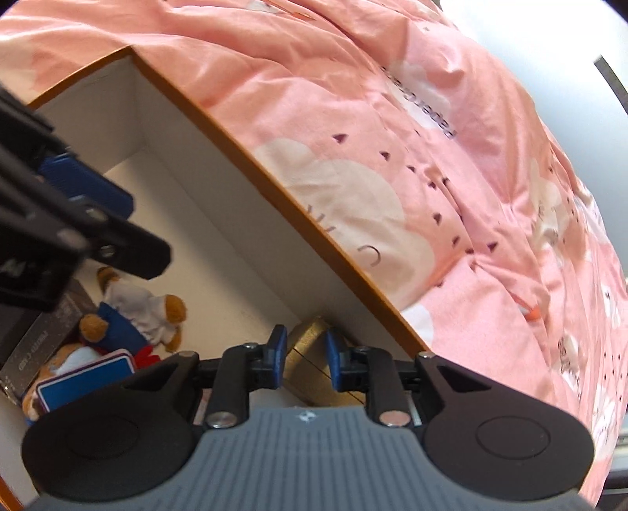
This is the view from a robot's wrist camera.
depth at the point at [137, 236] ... 0.090 meters
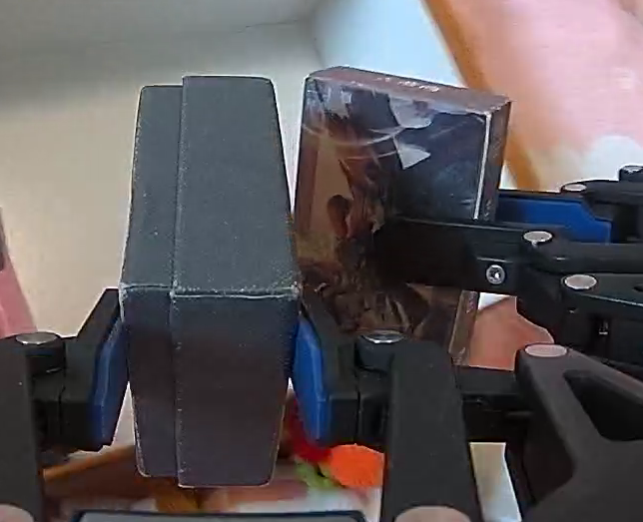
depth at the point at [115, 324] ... 0.122 meters
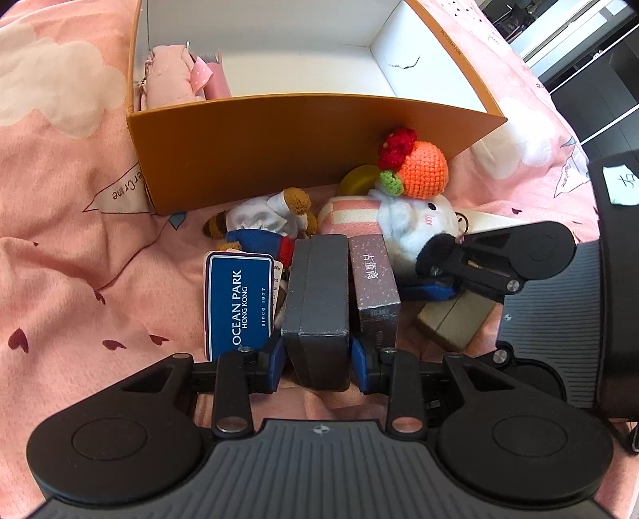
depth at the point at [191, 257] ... 0.197 meters
